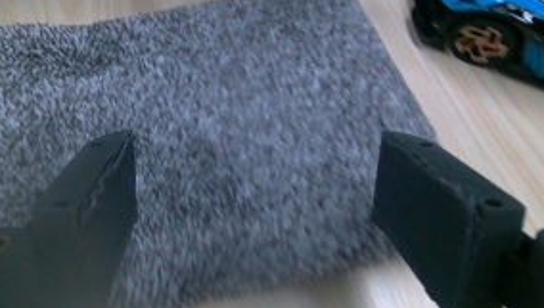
Depth reading at the car at pixel (543, 10)? [cm] Format: JSON
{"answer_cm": 14.9}

What's the distance to pixel (102, 79) from the camera position? [cm] Format: JSON
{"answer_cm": 14.4}

Please report the distance between the lens and pixel (236, 140). [cm] Format: JSON
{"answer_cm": 13.9}

How far away does the cloth at pixel (198, 96) sit from the point where this was shot? [cm] Format: JSON
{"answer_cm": 14.6}

Give the depth of pixel (317, 75) relative to the camera. [cm] Format: JSON
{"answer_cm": 15.2}

